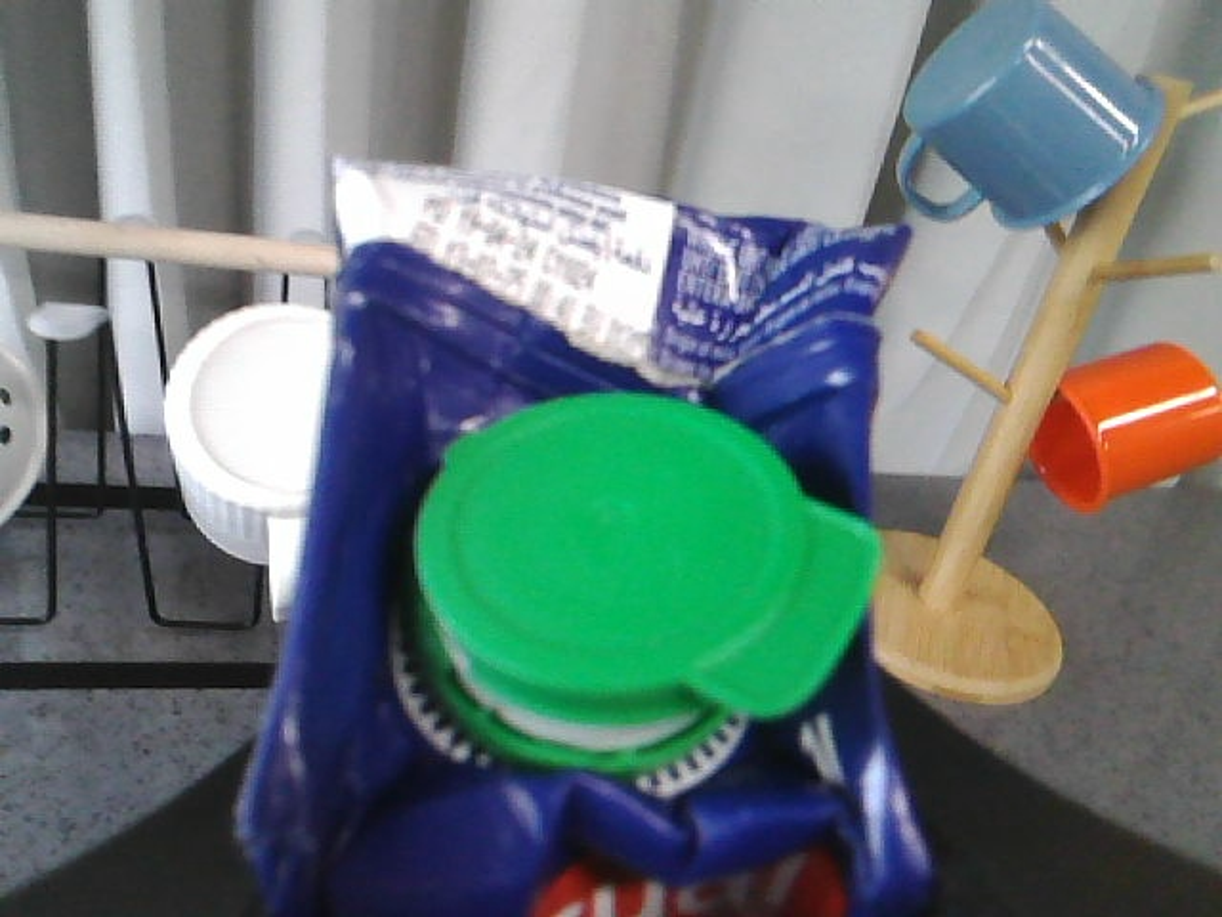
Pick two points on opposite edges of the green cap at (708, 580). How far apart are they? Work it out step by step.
Physical size ≈ 3.4 cm
Edges: (419, 580), (871, 580)
Apparent size = 871 − 419 = 452 px
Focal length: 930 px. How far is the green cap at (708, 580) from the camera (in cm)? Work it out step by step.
Depth = focal length × physical size ÷ apparent size = 930 × 3.4 ÷ 452 = 7.0 cm
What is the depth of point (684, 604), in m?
0.068
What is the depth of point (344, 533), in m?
0.070
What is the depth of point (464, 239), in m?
0.084
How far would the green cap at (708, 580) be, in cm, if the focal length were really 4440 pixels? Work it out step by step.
Depth = focal length × physical size ÷ apparent size = 4440 × 3.4 ÷ 452 = 33.4 cm
